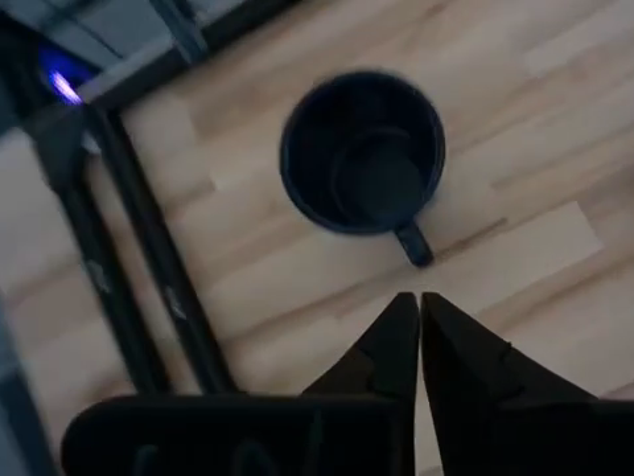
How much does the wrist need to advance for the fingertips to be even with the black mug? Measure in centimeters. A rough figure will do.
25 centimeters
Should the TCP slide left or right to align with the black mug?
left
